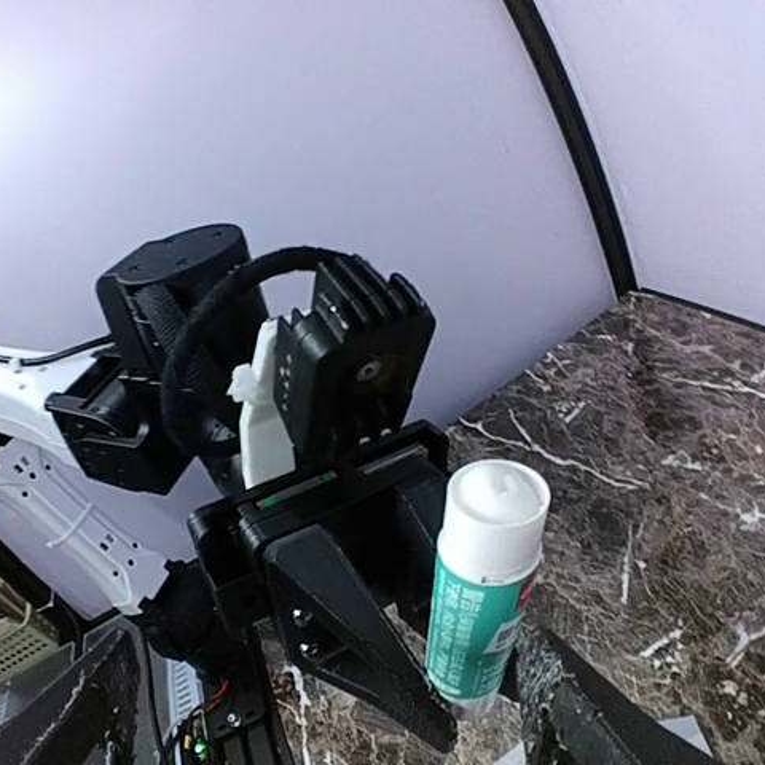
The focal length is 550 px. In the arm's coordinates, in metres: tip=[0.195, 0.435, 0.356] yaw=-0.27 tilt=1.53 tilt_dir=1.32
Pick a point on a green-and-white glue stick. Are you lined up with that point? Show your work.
Green-and-white glue stick: pixel (498, 498)
Spot straight below the gripper: below the image
Error right in the image ≈ 0.039 m
Error up in the image ≈ 0.023 m
Image right, in the arm's axes = (cos(yaw), sin(yaw)) = (cos(-0.27), sin(-0.27)) = (0.964, -0.267)
Image up, in the arm's axes = (-sin(yaw), cos(yaw)) = (0.267, 0.964)
Move = error right × image right + error up × image up = 0.039 × (0.964, -0.267) + 0.023 × (0.267, 0.964) = (0.044, 0.012) m
New position = tip + move = (0.195, 0.435) + (0.044, 0.012) = (0.239, 0.447) m
Length of the move = √(0.044² + 0.012²) = 0.046 m
Lined up (within 0.02 m)? 0.046 ≥ 0.02, so no
